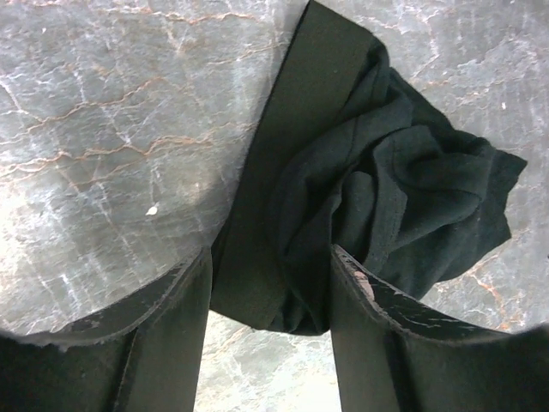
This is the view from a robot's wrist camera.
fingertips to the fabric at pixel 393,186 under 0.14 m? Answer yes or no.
Yes.
